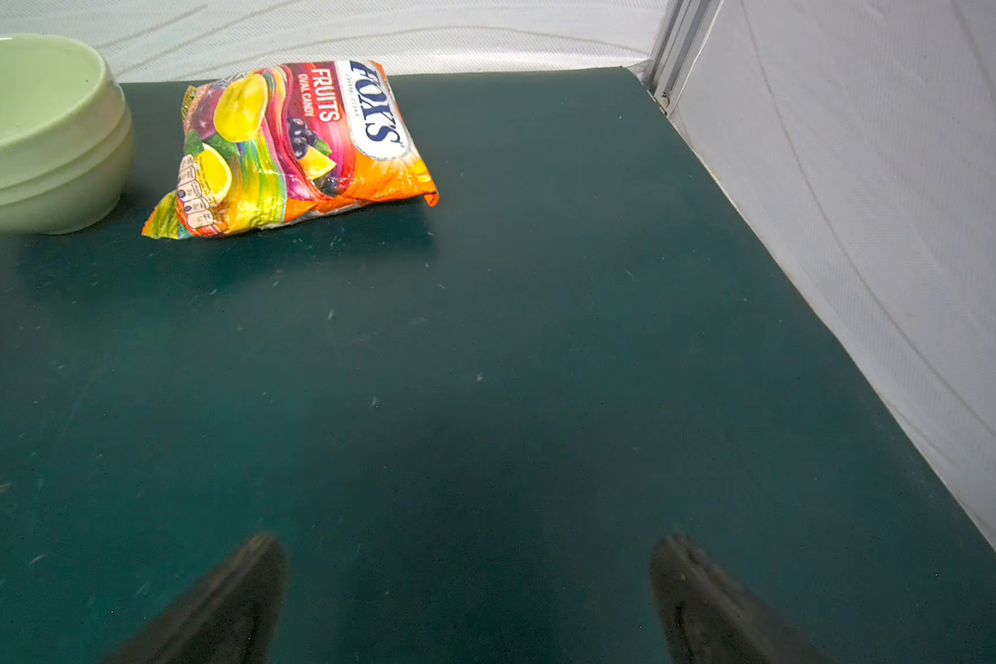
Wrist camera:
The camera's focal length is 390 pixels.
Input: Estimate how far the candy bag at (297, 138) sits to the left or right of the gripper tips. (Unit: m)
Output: I'd say 0.100 metres to the left.
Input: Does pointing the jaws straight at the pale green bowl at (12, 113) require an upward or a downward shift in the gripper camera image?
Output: That's a move up.
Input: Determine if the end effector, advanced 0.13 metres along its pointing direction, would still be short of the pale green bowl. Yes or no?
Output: yes
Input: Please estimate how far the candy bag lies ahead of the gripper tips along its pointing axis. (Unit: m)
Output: About 0.186 metres along the axis.
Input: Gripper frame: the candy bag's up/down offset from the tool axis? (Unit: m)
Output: I'd say 0.085 metres up.
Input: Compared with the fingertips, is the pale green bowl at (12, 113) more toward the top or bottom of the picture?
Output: The pale green bowl at (12, 113) is nearer the top of the picture than the fingertips.
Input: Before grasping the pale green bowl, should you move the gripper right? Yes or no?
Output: no
